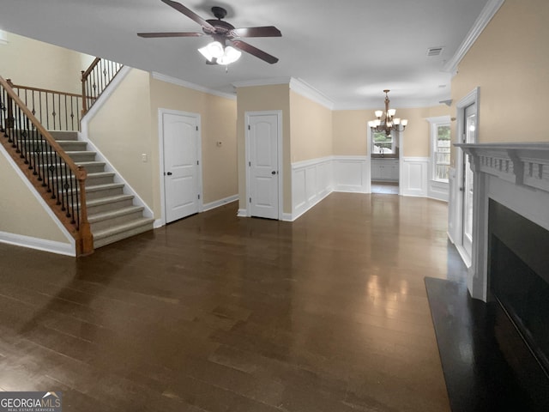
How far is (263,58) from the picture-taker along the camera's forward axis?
3.38 metres

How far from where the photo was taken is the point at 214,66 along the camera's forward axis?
530cm

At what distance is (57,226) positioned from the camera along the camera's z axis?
4527mm

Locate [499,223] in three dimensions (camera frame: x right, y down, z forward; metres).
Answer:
(1.78, 0.14, 2.70)

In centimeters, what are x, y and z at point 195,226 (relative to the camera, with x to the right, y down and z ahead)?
(-140, 36, 605)

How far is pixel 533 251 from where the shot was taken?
2.02 meters

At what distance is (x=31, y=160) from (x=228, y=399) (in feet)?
14.9

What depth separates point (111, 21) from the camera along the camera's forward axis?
3504 millimetres

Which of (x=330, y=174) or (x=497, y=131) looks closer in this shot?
(x=497, y=131)

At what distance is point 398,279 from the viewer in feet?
11.8

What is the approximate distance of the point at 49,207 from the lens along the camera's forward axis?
14.9ft

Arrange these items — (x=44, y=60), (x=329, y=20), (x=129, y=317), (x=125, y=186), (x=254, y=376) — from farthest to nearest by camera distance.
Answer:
(x=44, y=60) > (x=125, y=186) > (x=329, y=20) > (x=129, y=317) > (x=254, y=376)

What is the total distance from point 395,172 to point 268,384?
11.5 m

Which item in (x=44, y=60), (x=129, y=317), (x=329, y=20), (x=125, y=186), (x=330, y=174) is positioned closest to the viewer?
(x=129, y=317)

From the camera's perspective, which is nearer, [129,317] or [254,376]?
[254,376]

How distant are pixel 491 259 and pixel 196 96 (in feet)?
19.0

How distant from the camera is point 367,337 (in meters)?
2.52

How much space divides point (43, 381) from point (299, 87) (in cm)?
598

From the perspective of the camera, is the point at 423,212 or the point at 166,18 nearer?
the point at 166,18

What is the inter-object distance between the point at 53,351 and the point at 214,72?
4.63 metres

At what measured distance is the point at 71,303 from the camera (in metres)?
3.10

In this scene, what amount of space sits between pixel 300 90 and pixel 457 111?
3.09 meters

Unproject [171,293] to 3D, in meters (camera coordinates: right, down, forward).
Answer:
(-1.00, 0.84, 3.32)
